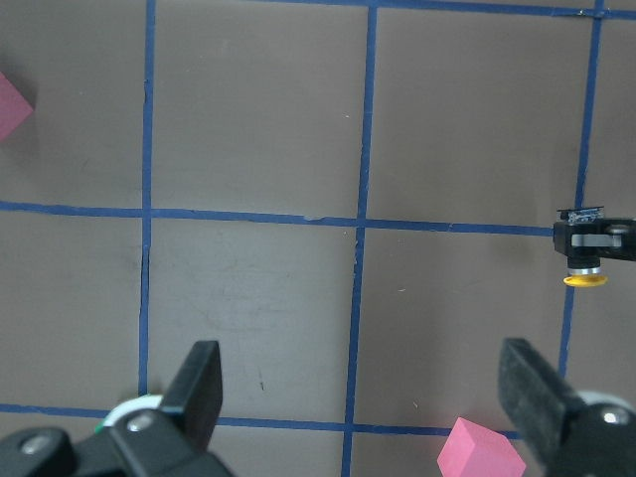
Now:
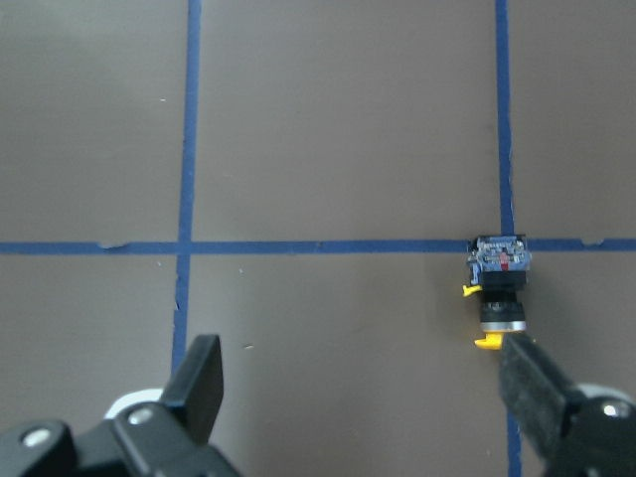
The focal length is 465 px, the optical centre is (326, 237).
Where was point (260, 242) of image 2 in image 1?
[413, 222]
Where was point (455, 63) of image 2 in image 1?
[557, 100]
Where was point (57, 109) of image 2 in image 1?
[271, 119]
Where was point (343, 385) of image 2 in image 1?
[461, 315]
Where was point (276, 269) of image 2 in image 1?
[422, 240]
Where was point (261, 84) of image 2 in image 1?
[418, 109]
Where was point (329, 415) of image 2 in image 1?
[451, 334]
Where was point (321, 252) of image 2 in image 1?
[453, 230]
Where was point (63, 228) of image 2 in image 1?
[277, 205]
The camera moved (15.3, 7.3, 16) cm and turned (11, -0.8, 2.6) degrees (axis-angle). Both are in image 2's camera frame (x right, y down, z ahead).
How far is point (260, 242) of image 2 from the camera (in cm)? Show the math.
Same point in image 1: (413, 222)
Lens distortion: small
Without the rotation = (413, 222) rotated by (-11, 0.8, -2.6) degrees = (422, 308)
Disparity in x = 422 - 260 = 162 px
Pixels from centre = 422 - 326 = 96 px
Depth = (focal length · move right - pixels from centre · move ahead) / disparity = (465 · 15.3 - 96 · 16) / 162 = (7114.5 - 1536) / 162 = 5578.5 / 162 = 34.4 cm
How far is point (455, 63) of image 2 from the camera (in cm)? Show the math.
Same point in image 1: (557, 100)
Lens distortion: small
Without the rotation = (557, 100) rotated by (-11, 0.8, -2.6) degrees = (552, 182)
Disparity in y = 182 - 63 = 119 px
Pixels from centre = 182 - 237 = -55 px
Depth = (focal length · move down - pixels from centre · move ahead) / disparity = (465 · 7.3 - (-55) · 16) / 119 = (3394.5 - (-880)) / 119 = 4274.5 / 119 = 35.9 cm
